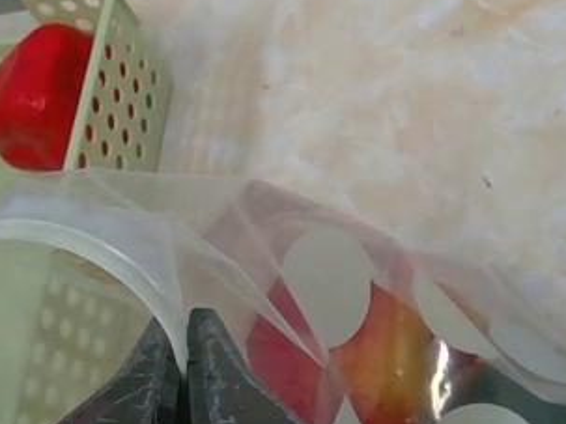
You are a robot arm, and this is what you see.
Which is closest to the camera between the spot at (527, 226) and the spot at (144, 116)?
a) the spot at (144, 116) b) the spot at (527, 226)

b

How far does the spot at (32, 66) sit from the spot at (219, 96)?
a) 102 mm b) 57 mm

a

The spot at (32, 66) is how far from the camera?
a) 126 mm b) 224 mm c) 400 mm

c

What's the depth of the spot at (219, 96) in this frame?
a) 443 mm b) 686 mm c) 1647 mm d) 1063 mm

a

